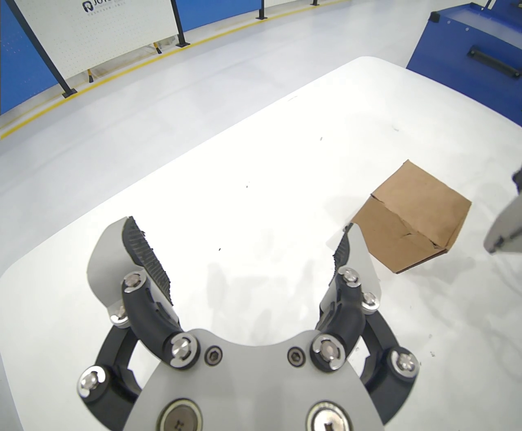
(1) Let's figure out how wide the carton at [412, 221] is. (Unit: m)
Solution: I'd put it at 0.08m.
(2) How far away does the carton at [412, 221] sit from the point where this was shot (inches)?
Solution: Approximately 7in.
